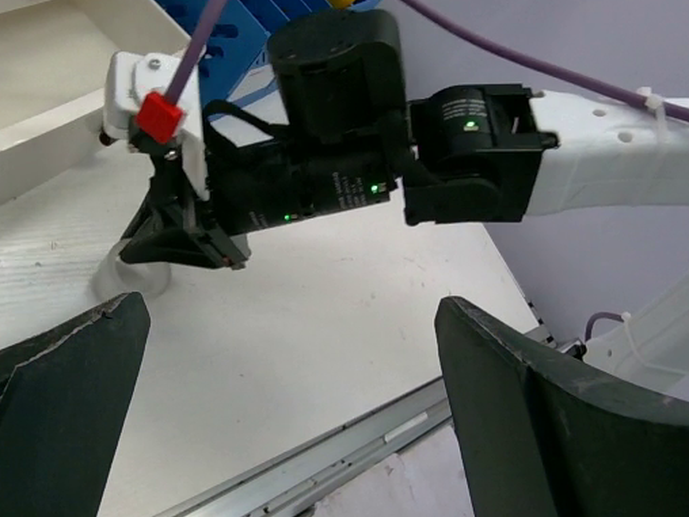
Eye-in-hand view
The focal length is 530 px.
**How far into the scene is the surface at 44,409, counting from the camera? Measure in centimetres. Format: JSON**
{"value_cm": 9.1}

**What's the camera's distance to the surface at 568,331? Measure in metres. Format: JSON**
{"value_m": 0.865}

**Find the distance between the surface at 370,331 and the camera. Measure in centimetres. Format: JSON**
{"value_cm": 56.1}

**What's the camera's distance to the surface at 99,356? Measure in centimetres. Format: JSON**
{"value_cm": 11.5}

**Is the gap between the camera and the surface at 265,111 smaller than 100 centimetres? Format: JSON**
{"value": true}

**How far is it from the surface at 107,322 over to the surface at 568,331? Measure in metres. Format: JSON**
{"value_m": 0.856}

